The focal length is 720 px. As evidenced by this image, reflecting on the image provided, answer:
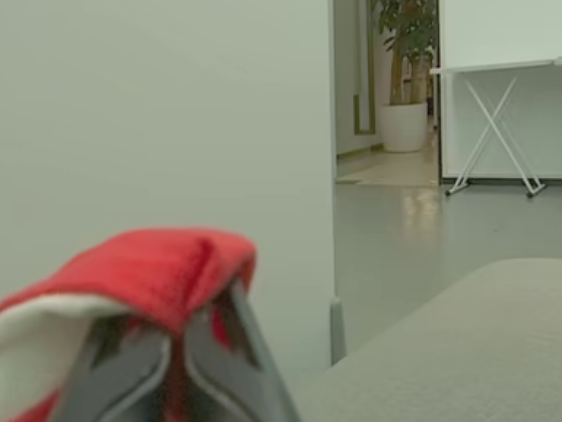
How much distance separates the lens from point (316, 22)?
4.729ft

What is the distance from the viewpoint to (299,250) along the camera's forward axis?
56.07 inches

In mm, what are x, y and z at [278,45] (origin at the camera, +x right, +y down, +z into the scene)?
(-7, -297, 1317)

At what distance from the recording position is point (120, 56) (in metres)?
0.939

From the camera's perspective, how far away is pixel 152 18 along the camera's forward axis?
3.276 ft

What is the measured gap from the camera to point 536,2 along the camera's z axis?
12.245ft

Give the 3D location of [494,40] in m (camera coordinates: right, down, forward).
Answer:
(1.056, -0.859, 3.858)

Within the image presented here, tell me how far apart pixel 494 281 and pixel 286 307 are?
386mm

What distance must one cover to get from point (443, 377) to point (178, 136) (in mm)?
502

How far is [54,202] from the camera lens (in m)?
0.845

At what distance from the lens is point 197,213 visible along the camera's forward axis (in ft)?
3.616

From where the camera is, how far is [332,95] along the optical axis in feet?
5.003

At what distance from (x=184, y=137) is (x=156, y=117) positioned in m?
0.073

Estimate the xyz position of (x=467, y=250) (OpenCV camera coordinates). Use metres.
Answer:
(0.709, 0.155, 2.932)

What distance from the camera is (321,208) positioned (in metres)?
1.503
